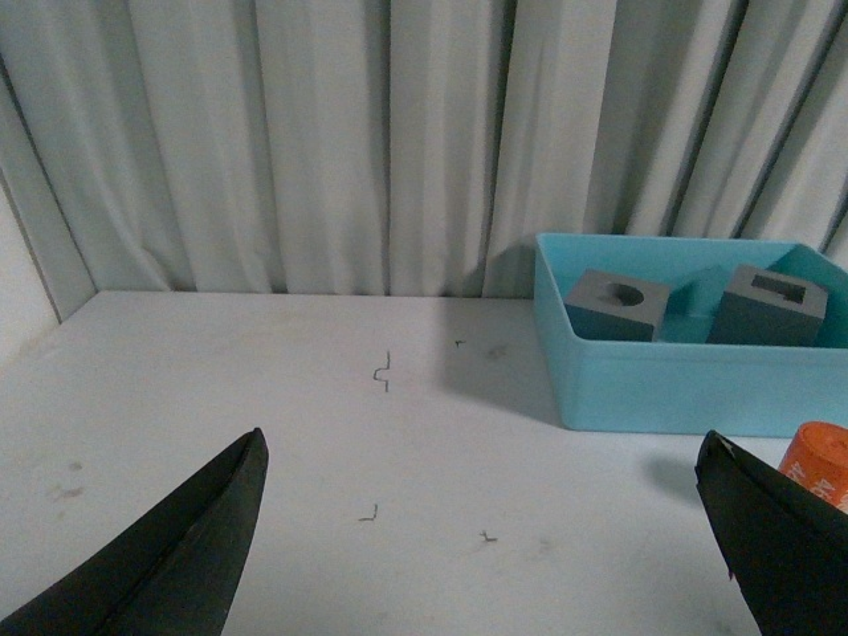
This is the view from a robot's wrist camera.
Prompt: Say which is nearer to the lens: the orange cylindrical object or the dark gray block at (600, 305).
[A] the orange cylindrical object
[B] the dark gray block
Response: A

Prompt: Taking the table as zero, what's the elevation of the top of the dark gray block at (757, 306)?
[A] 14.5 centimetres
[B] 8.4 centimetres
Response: B

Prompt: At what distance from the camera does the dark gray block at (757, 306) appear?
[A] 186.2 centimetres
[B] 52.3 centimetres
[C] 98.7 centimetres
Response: B

